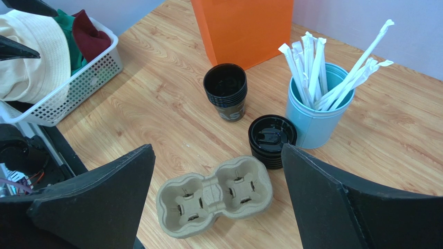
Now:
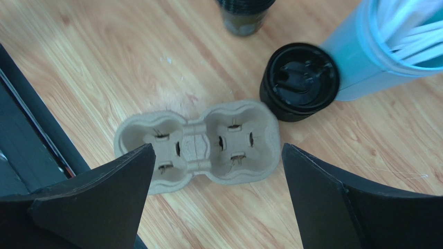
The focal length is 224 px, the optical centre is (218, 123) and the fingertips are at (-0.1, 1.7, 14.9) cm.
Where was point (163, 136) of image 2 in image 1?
[189, 195]
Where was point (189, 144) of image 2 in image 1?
[208, 192]
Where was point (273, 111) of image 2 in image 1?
[260, 160]
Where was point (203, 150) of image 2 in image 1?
[217, 195]
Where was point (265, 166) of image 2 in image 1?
[264, 198]
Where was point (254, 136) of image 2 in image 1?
[253, 182]
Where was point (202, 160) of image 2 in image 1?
[219, 203]
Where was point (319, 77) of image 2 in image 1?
[283, 131]
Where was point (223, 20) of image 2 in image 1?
[219, 114]
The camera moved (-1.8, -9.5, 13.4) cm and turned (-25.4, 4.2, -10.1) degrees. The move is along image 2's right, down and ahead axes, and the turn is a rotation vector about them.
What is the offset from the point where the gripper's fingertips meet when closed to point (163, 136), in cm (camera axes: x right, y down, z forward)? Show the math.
Same point in image 1: (189, 195)
Lens distortion: small
Corrected for the turn = (189, 195) rotated by (25.4, -4.2, 10.1) degrees = (170, 86)
Parallax in y = 86 - 136 = -50 px
Pixels from centre = 86 - 123 = -37 px
Depth = (focal length * move down - pixels from centre * move ahead) / parallax = (224 * (-9.5) - (-37) * 13.4) / (-50) = (-2128 - (-495.8)) / (-50) = -1632.2 / (-50) = 32.6 cm
Right of the camera = (x - centre x) * depth / focal length = (163 - 218) * 32.6 / 224 = -8.0 cm
Down from the camera = (y - centre y) * depth / focal length = (136 - 123) * 32.6 / 224 = 1.9 cm
Offset = (right, down, depth) - fingertips = (-8.0, 1.9, 32.6) - (-0.1, 1.7, 14.9) = (-7.9, 0.2, 17.7) cm
Would closing now pinch that exact spot? no
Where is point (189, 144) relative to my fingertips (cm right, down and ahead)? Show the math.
Same point in image 1: (208, 192)
Lens distortion: small
Corrected for the turn = (208, 192) rotated by (25.4, -4.2, 10.1) degrees = (189, 87)
Parallax in y = 87 - 144 = -57 px
Pixels from centre = 87 - 123 = -36 px
Depth = (focal length * move down - pixels from centre * move ahead) / parallax = (224 * (-9.5) - (-36) * 13.4) / (-57) = (-2128 - (-482.4)) / (-57) = -1645.6 / (-57) = 28.9 cm
Right of the camera = (x - centre x) * depth / focal length = (189 - 218) * 28.9 / 224 = -3.7 cm
Down from the camera = (y - centre y) * depth / focal length = (144 - 123) * 28.9 / 224 = 2.7 cm
Offset = (right, down, depth) - fingertips = (-3.7, 2.7, 28.9) - (-0.1, 1.7, 14.9) = (-3.6, 1.0, 14.0) cm
Would closing now pinch that exact spot? no
